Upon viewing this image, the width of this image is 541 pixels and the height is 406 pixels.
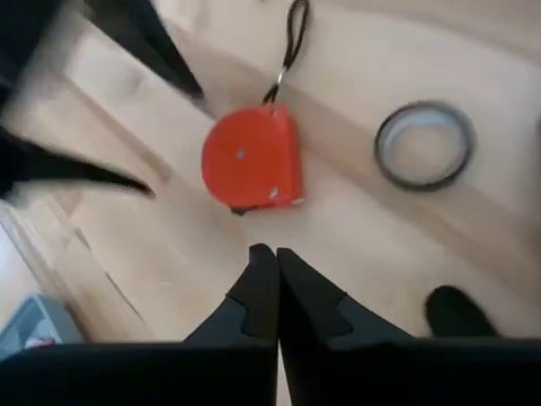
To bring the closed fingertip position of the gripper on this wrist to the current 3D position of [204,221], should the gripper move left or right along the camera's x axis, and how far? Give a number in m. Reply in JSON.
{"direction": "left", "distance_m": 0.045}

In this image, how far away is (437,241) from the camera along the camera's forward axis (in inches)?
7.13

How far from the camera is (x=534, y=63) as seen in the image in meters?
0.18

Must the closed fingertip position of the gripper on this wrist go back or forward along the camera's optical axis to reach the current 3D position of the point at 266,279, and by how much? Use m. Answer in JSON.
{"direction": "back", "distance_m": 0.026}

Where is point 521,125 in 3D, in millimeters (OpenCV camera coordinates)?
(115, -35, 175)

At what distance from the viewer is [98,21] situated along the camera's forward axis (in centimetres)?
18.6

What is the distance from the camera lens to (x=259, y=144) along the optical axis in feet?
0.66

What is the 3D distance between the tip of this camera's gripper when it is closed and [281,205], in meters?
0.10

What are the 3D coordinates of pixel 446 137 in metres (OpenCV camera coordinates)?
(0.087, -0.033, 0.187)

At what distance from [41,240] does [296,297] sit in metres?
0.30

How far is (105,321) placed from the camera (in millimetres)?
254

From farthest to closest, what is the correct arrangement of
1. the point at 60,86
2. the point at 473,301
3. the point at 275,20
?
the point at 60,86, the point at 275,20, the point at 473,301

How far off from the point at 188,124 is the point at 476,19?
17.7cm

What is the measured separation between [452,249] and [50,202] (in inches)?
11.85

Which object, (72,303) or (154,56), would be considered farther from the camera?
(72,303)

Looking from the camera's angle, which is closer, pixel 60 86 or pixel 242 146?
pixel 242 146

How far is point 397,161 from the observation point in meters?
0.19

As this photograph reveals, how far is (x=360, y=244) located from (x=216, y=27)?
18.0 centimetres

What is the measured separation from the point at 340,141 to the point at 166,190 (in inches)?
4.84

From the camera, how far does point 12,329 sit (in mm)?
265

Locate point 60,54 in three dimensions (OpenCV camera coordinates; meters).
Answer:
(-0.198, -0.140, 0.329)

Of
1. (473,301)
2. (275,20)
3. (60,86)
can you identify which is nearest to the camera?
(473,301)

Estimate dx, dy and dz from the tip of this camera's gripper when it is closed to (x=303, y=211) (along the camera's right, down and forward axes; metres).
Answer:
(0.016, -0.014, 0.100)

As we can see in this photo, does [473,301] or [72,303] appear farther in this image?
[72,303]

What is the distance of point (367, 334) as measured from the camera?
6.1cm

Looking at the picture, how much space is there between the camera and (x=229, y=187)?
207 mm

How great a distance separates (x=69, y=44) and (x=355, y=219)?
30.8cm
